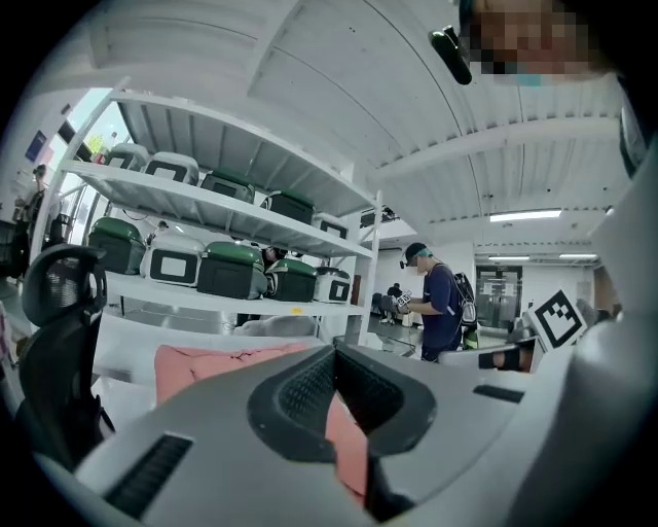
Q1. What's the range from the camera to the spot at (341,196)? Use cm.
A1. 114.2 centimeters

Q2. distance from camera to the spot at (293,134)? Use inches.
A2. 50.8 inches

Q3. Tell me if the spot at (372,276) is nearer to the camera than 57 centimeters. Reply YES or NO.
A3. NO

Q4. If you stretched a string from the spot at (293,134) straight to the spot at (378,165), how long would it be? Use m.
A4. 1.196 meters

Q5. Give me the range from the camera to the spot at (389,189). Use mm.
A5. 2197 millimeters

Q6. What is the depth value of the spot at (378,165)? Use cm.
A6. 187.5 centimeters

